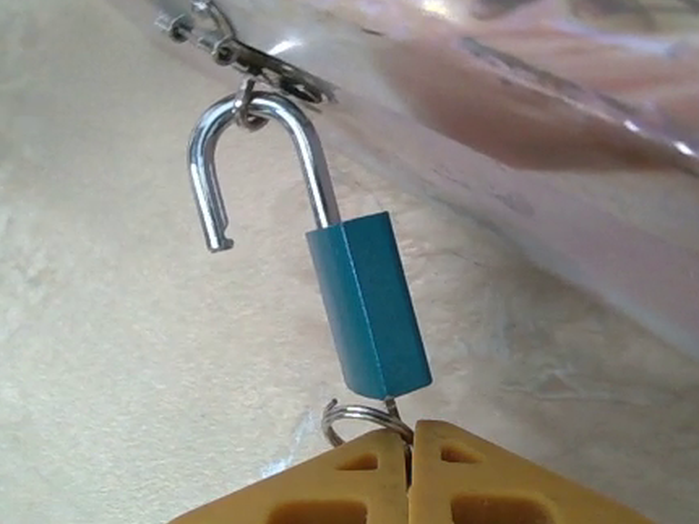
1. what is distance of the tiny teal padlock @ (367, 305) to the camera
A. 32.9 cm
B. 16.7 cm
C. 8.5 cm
C
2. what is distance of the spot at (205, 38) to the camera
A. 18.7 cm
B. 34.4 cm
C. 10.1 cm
C
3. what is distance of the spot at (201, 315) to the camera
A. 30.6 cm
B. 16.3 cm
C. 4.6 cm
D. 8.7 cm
B
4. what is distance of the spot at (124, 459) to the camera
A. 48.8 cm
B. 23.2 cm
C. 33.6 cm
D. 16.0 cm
D
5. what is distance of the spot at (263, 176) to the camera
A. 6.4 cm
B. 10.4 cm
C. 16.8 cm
C
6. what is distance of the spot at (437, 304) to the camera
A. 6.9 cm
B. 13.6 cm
B
